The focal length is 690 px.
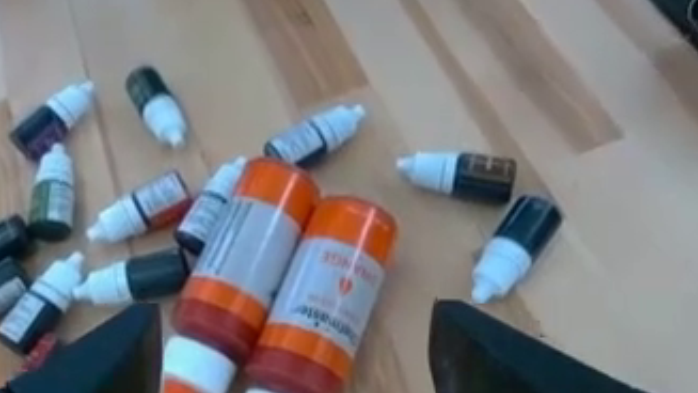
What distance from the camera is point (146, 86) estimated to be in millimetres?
326

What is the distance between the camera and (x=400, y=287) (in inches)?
11.27

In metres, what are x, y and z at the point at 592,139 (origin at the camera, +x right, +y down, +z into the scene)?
(0.104, -0.024, 0.324)

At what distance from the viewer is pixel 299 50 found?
35.9cm

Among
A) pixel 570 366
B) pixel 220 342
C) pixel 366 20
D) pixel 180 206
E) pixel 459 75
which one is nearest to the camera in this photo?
pixel 570 366

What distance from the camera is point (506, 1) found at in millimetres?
372

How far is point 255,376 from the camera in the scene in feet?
0.780

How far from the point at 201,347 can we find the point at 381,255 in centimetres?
7.5

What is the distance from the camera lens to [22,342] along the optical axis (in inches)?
10.09

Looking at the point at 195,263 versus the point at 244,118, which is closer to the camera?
the point at 195,263

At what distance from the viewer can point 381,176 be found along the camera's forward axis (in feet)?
1.037

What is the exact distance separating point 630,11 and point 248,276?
237mm

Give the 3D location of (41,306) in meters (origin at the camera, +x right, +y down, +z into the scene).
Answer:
(-0.124, 0.045, 0.263)

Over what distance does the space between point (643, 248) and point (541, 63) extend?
103 mm

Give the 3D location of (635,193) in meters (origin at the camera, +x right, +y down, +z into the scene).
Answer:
(0.116, -0.001, 0.308)

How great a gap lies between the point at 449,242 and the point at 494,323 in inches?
7.84

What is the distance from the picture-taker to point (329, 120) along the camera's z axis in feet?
1.026

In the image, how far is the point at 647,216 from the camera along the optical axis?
302 millimetres

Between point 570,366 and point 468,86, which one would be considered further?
point 468,86

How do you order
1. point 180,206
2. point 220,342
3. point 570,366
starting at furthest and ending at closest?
point 180,206 → point 220,342 → point 570,366

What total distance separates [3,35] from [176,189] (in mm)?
175

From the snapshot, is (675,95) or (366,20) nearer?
(675,95)

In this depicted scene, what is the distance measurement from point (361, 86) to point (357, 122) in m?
0.031
